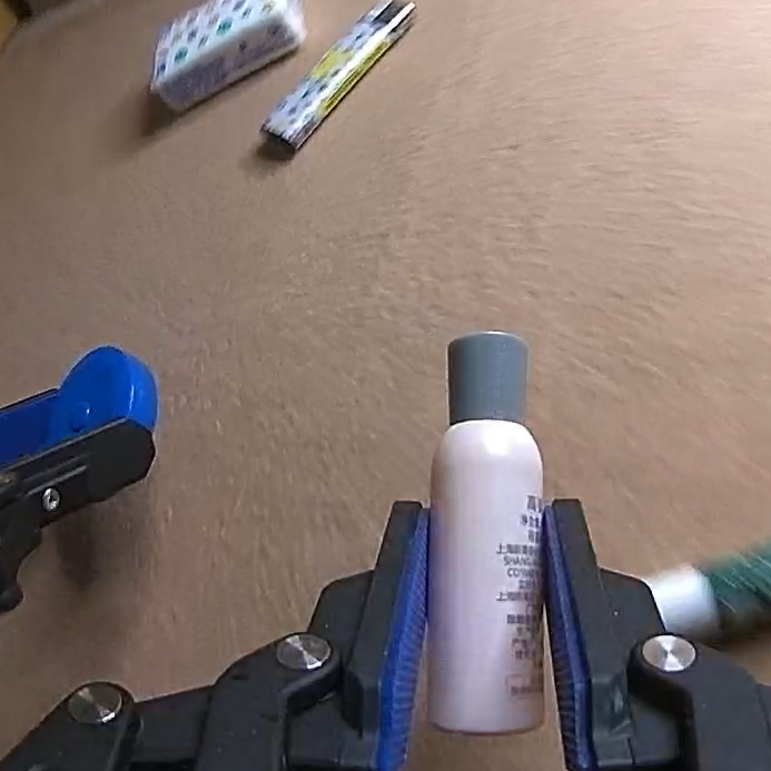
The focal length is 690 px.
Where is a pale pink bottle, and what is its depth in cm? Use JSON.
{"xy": [483, 634], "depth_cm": 10.3}
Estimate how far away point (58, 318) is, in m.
0.275
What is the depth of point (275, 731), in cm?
6.3
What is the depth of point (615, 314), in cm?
19.3
